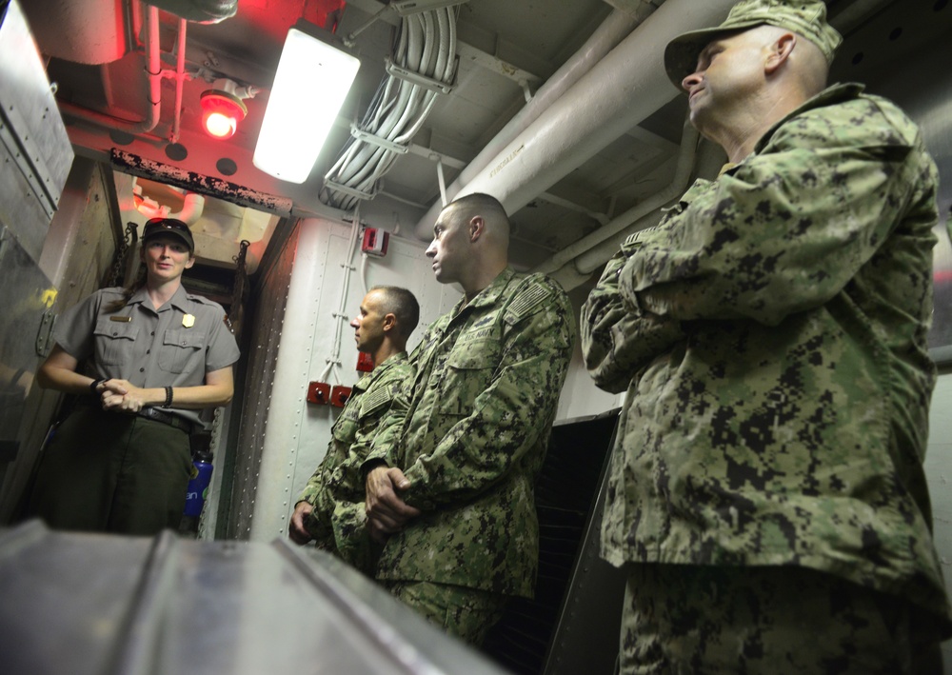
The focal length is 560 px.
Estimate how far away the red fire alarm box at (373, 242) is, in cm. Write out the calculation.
Endpoints: (375, 227), (375, 256)
Actual size ≈ 20.2 cm
Size in the image = 256 − 227 = 29 px
Distance from the camera = focal length × actual size / size in the image = 560 × 20.2 / 29 = 390.1 cm
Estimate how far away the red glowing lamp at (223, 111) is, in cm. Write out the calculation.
Endpoints: (223, 90), (223, 140)
Actual size ≈ 27.3 cm
Size in the image = 140 − 90 = 50 px
Distance from the camera = focal length × actual size / size in the image = 560 × 27.3 / 50 = 305.8 cm
